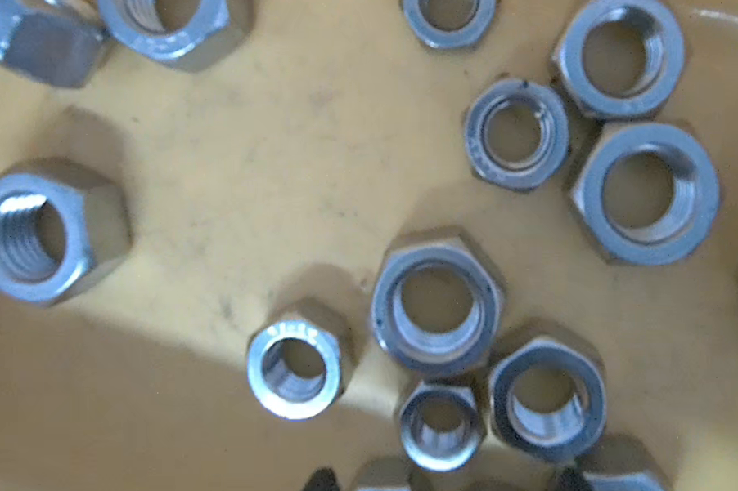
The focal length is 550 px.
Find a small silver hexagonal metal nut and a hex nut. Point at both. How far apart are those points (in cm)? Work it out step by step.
Small silver hexagonal metal nut: at (445, 354), depth: about 10.3 cm
Hex nut: at (51, 183), depth: about 10.3 cm
Gap in the image plane: about 7.9 cm
Depth gap = 10.3 - 10.3 = 0.0 cm
Total distance = sqrt(gap in the image plane^2 + depth gap^2) = sqrt(7.9^2 + 0.0^2) = 7.9 cm
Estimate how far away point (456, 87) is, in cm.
10.4
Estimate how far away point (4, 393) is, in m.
0.119
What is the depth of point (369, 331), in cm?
11.0
